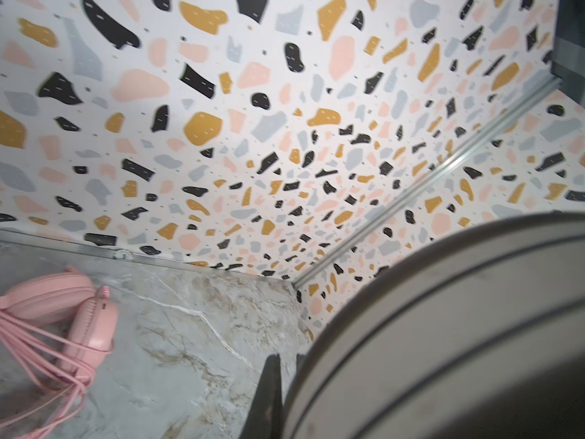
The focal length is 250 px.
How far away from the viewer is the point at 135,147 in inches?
16.39

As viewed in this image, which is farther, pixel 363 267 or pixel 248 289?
pixel 363 267

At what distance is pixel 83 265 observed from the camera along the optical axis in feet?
1.535

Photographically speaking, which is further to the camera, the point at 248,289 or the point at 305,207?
the point at 248,289

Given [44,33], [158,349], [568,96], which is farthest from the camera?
[568,96]

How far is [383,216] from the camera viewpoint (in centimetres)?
84.5

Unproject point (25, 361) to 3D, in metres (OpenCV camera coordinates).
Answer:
(-0.366, 0.182, 0.327)

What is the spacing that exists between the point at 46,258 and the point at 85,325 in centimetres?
19.2

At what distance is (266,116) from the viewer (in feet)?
1.513

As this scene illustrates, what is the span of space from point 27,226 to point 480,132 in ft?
3.543

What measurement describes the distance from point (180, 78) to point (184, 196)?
0.221 metres

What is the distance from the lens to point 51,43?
0.297 metres

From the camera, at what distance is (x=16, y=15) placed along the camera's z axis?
273 millimetres

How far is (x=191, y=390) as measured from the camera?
0.470m

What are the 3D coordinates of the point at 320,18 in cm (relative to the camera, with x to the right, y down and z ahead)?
(4.2, -28.0, 38.2)

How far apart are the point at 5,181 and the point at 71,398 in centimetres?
32.0

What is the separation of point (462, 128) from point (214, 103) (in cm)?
66.1

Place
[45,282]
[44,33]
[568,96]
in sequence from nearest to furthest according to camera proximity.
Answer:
[44,33], [45,282], [568,96]

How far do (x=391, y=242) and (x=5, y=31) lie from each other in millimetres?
886

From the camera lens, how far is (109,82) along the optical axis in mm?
342

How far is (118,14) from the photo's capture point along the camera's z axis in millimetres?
300

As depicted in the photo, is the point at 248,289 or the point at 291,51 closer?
the point at 291,51

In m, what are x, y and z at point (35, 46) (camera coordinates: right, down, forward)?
(-0.297, -0.187, 0.293)
